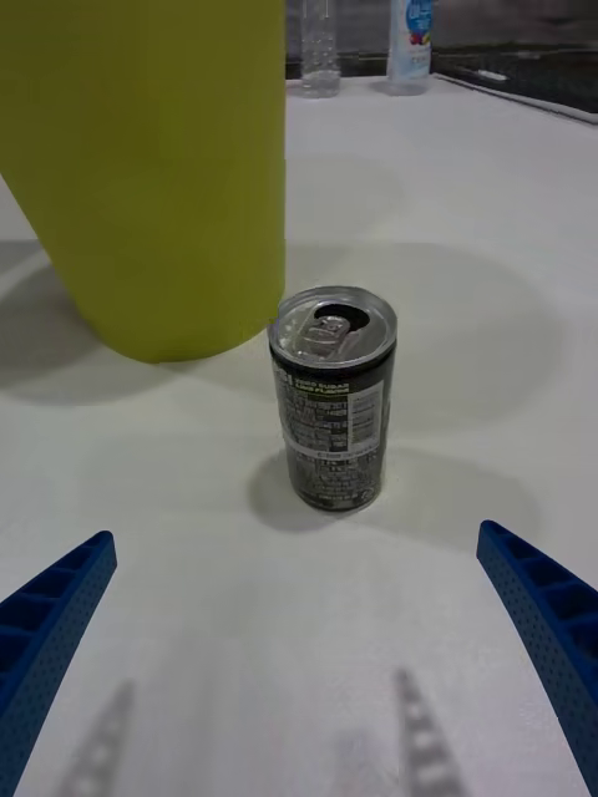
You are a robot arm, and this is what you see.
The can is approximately 0.047 m in width.
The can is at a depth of 0.181 m.
